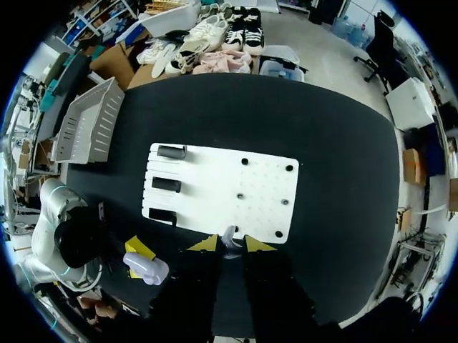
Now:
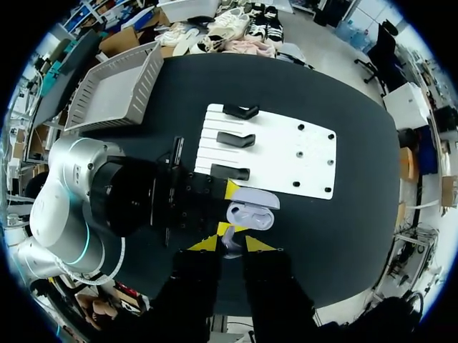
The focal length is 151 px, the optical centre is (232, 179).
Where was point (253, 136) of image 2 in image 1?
[179, 182]
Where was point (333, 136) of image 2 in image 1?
[292, 167]
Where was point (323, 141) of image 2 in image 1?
[277, 175]
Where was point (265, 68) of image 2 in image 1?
[213, 90]
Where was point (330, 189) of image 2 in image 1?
[283, 234]
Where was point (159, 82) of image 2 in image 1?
[120, 117]
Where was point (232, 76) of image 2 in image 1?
[177, 106]
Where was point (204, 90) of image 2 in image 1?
[153, 124]
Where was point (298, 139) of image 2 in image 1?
[239, 177]
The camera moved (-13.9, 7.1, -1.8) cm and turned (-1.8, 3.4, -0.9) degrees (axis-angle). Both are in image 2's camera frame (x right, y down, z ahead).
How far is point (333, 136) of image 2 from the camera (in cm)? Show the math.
Match in image 1: (292, 167)
Lens distortion: too large to triangulate
Depth ≈ 27.7 cm
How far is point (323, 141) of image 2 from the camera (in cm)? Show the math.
Match in image 1: (277, 175)
Lens distortion: too large to triangulate
Depth ≈ 28.5 cm
